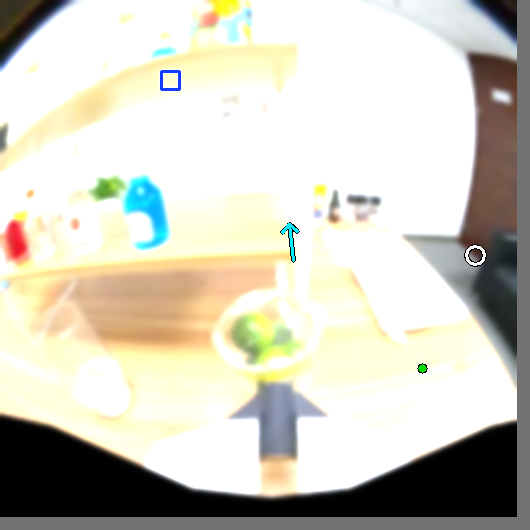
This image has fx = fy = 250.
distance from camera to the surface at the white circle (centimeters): 185.9
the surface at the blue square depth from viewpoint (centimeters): 17.2
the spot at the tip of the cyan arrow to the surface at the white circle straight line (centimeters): 279.2
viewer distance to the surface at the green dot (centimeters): 24.6
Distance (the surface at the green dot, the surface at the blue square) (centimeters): 43.5
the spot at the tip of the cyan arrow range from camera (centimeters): 25.1
